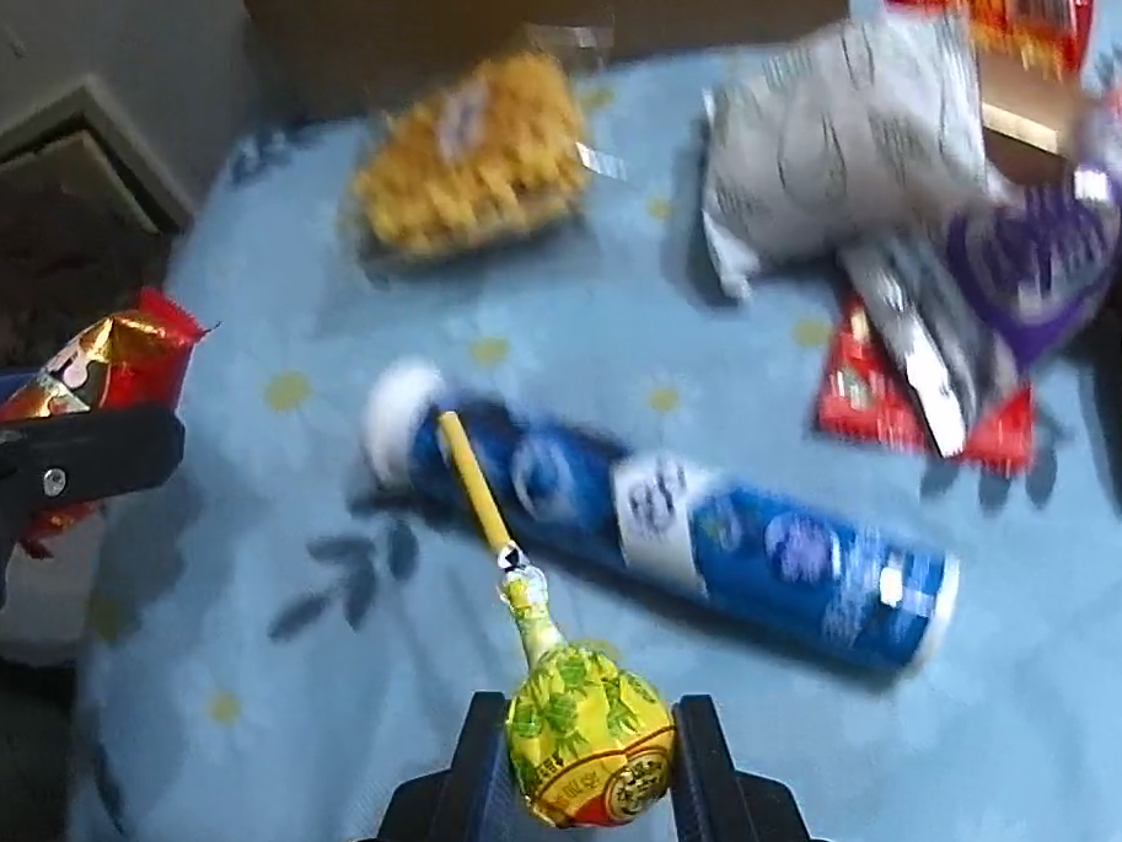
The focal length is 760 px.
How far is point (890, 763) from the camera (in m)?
0.158
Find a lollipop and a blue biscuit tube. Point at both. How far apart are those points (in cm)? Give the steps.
Lollipop: at (591, 739), depth: about 10.2 cm
Blue biscuit tube: at (857, 595), depth: about 14.9 cm
Gap in the image plane: about 5.7 cm
Depth gap = 14.9 - 10.2 = 4.7 cm
Distance = sqrt(gap in the image plane^2 + depth gap^2) = sqrt(5.7^2 + 4.7^2) = 7.4 cm
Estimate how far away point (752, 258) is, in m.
0.207
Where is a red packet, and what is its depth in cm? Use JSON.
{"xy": [1027, 1], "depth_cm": 20.7}
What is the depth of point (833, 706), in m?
0.166
